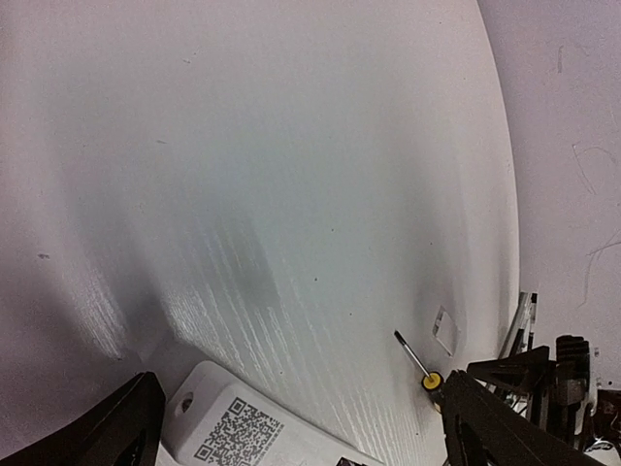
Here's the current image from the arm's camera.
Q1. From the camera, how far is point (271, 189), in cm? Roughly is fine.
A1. 13 centimeters.

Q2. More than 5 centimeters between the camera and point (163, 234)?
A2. Yes.

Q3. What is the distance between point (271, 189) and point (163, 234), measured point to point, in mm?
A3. 47 millimeters.

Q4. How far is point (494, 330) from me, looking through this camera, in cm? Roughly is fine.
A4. 40 centimeters.

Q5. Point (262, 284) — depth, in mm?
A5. 127 millimeters.

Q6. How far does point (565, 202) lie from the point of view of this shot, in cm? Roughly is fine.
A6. 45 centimeters.

